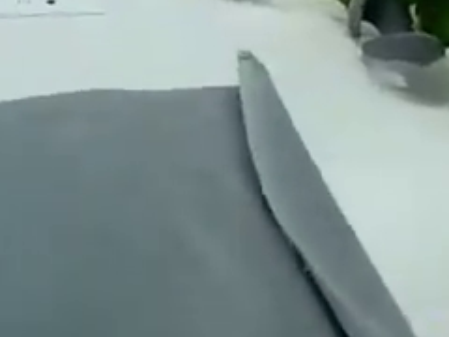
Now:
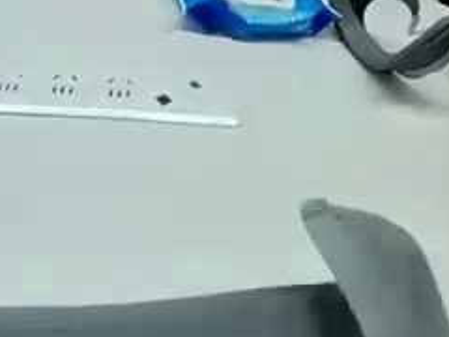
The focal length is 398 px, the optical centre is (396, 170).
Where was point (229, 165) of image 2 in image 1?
[89, 33]
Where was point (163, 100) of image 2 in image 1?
[50, 2]
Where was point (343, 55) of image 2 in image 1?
out of view
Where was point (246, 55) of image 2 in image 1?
out of view
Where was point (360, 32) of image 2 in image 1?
out of view
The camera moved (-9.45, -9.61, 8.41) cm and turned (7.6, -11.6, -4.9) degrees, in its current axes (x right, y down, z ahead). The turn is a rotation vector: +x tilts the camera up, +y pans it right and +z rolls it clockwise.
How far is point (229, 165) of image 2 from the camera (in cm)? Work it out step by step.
In image 1: (89, 33)
Lens distortion: too large to triangulate
Depth ≈ 22.4 cm
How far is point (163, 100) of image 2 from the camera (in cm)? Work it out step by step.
In image 1: (50, 2)
Lens distortion: too large to triangulate
Depth ≈ 22.9 cm
